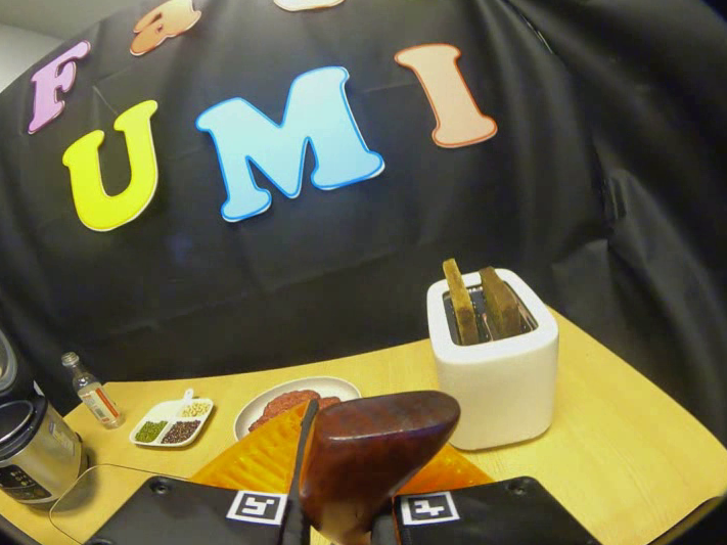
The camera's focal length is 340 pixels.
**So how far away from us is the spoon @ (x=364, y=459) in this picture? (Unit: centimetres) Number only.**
5.3

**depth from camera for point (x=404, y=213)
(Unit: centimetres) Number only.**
66.8

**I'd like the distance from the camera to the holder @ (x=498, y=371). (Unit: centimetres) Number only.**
26.4

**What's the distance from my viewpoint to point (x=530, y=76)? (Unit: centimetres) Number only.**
57.2

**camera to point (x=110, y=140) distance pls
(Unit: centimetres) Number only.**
56.4

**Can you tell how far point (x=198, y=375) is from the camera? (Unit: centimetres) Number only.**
70.6

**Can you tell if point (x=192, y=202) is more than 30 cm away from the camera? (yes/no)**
Yes

